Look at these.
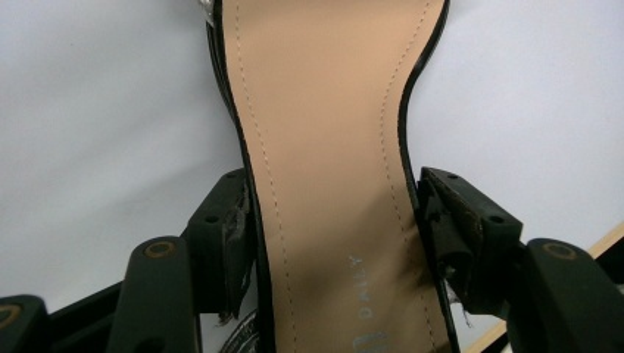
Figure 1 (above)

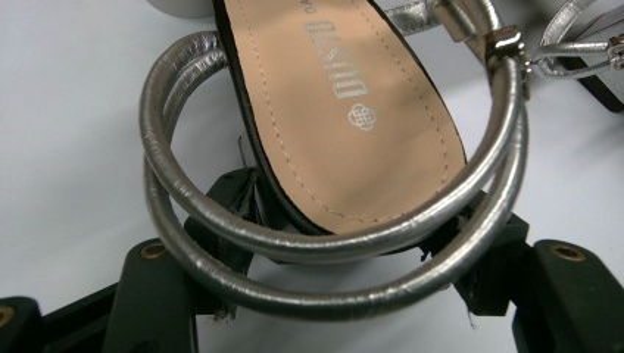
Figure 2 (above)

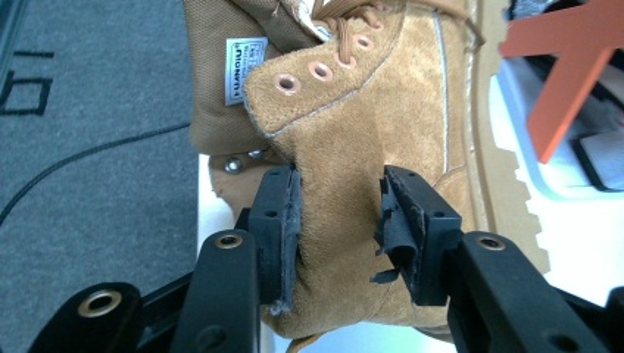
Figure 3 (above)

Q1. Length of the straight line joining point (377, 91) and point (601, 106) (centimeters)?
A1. 23.3 centimetres

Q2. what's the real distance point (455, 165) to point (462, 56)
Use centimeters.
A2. 6.8 centimetres

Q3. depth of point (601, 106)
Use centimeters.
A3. 25.8 centimetres

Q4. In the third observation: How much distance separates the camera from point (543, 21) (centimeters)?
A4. 25.9 centimetres

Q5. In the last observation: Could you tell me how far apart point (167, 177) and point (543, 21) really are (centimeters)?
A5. 82.1 centimetres

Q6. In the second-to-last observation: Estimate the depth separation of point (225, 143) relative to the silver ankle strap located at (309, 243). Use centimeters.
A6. 7.0 centimetres

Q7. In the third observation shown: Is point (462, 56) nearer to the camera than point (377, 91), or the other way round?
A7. point (377, 91)

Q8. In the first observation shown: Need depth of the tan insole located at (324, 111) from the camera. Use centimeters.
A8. 9.2 centimetres

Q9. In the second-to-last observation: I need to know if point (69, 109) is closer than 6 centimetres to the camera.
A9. no

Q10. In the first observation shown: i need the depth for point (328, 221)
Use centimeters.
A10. 8.5 centimetres

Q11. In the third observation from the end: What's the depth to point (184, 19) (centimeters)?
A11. 11.1 centimetres

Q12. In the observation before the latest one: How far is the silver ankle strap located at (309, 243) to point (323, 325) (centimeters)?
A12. 6.6 centimetres

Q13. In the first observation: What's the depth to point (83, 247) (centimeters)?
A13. 10.8 centimetres

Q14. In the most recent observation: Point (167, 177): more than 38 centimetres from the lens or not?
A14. yes

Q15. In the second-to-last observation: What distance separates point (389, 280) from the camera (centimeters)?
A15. 11.7 centimetres

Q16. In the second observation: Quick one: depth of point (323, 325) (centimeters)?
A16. 10.8 centimetres

